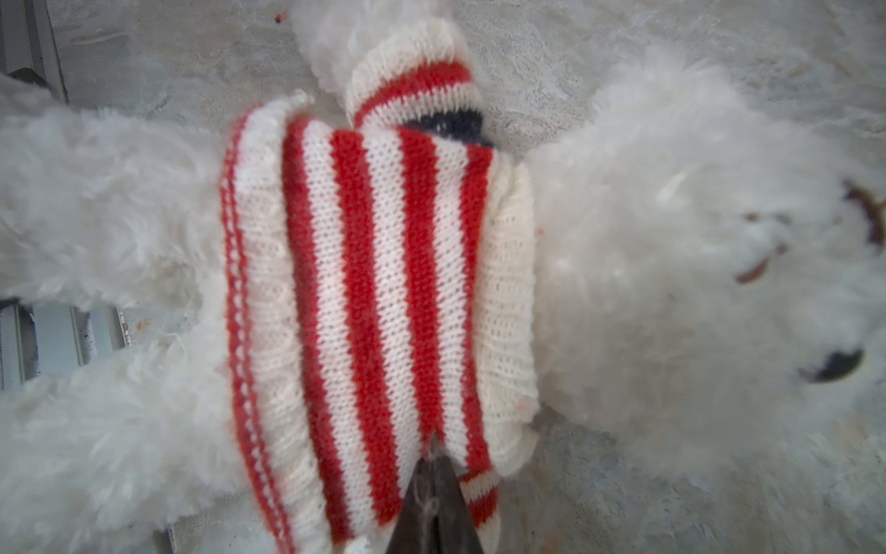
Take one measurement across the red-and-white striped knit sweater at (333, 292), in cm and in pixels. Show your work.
Real size ≈ 7.7 cm
Opposite edges: (227, 298), (532, 283)
Size in the image = √((532 − 227)² + (298 − 283)²) = 305 px
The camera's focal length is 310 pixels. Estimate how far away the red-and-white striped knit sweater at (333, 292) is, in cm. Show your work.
Depth = focal length × real size ÷ size in the image = 310 × 7.7 ÷ 305 = 7.8 cm
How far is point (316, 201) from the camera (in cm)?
8.2
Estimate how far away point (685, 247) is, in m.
0.07
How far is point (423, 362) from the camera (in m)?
0.09
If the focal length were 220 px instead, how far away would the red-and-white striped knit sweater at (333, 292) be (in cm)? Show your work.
Depth = focal length × real size ÷ size in the image = 220 × 7.7 ÷ 305 = 5.6 cm
